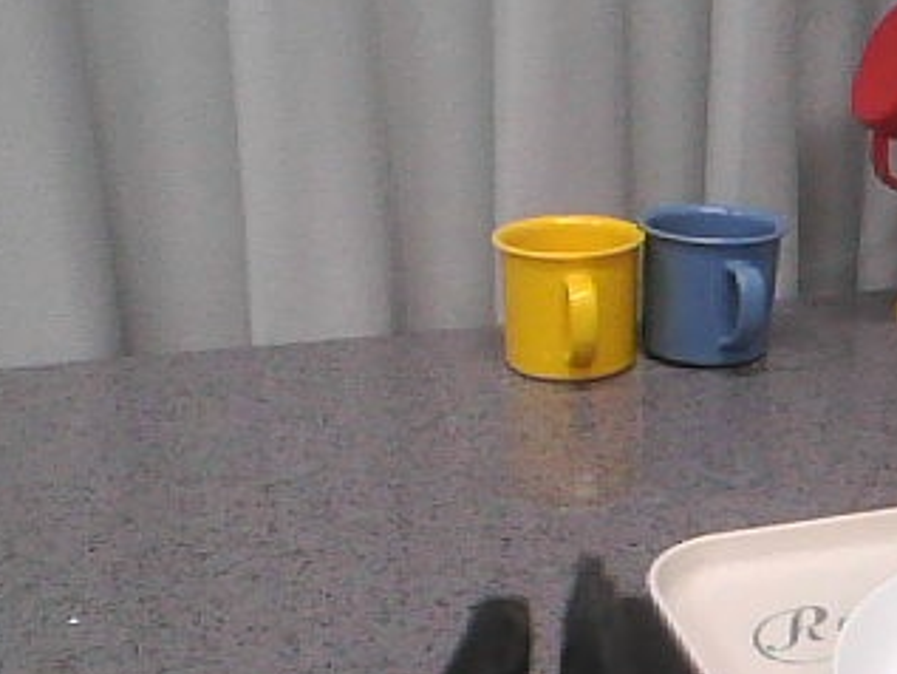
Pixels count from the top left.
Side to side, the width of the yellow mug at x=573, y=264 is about 2.6 inches.
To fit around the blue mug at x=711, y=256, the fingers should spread 2.7 inches.
